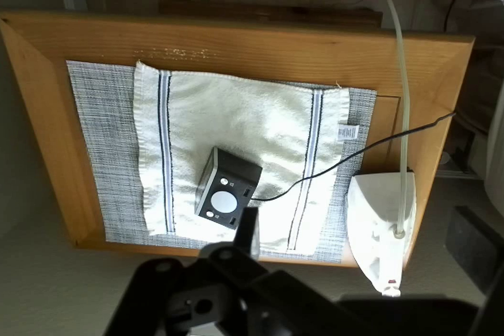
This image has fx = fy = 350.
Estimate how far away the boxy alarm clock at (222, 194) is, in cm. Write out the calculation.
Physical size: about 10.8 cm
Edges: (212, 221), (238, 157)
Size in pixels = sqrt((238 - 212)^2 + (221 - 157)^2) = 69 px
Distance from the camera = focal length * physical size / size in pixels = 350 * 10.8 / 69 = 54.8 cm
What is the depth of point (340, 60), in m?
0.486
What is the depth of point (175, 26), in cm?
47.0
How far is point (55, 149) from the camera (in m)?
0.575
